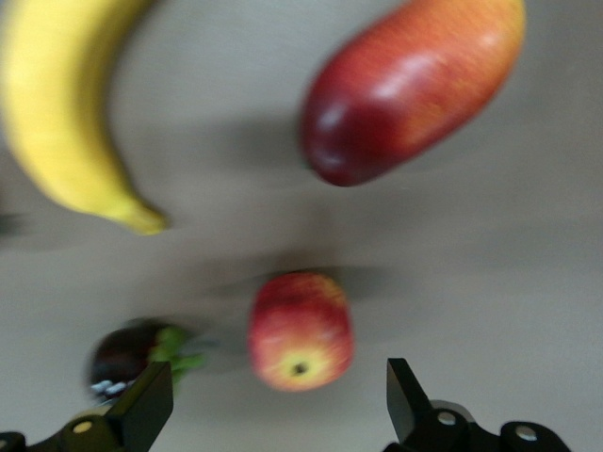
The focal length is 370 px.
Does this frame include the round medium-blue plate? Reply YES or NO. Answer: NO
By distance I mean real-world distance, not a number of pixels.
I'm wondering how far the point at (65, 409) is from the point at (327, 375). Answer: approximately 26 cm
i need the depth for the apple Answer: approximately 21 cm
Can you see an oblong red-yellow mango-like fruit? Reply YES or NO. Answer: YES
